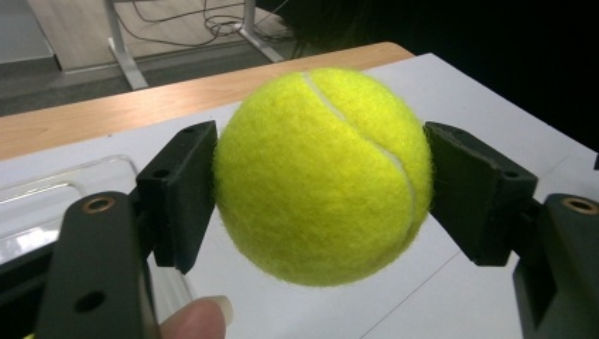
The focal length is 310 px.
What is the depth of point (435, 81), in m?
0.548
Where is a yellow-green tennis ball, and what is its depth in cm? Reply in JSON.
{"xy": [322, 180], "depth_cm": 6.3}
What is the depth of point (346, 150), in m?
0.064
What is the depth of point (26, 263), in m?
0.063
